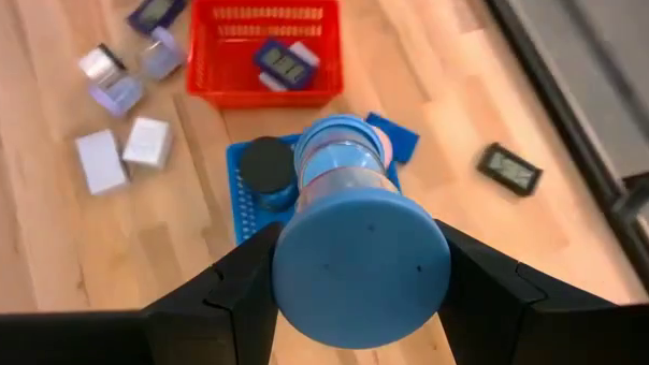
camera range to the blue round cap at pixel <359, 257>: 8.1 cm.
measured depth of the spot at pixel <80, 190>: 36.1 cm.
the spot at pixel <389, 251> depth (from camera): 8.1 cm.
range the blue round cap at pixel <359, 257> to the spot at pixel <286, 252>: 1.7 cm.
the spot at pixel <66, 56> camera distance: 39.3 cm.
